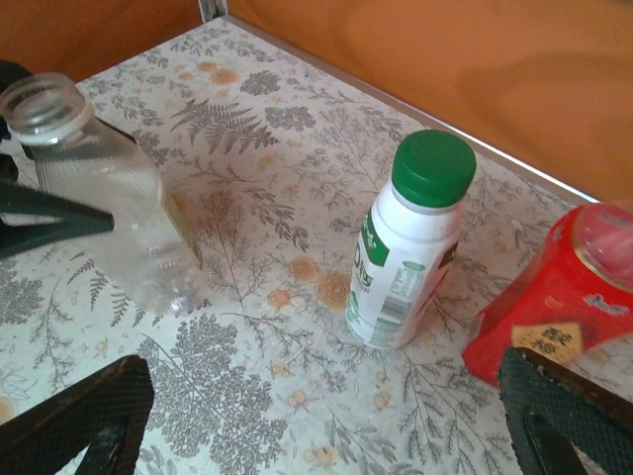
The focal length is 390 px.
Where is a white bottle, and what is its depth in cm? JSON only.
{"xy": [401, 263], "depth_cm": 22.5}
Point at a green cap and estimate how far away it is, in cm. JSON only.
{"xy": [434, 166], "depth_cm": 18.4}
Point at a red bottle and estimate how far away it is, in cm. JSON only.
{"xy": [550, 302], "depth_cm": 20.9}
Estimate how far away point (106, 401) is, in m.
0.076
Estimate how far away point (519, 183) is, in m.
0.450
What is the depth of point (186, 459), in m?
0.288
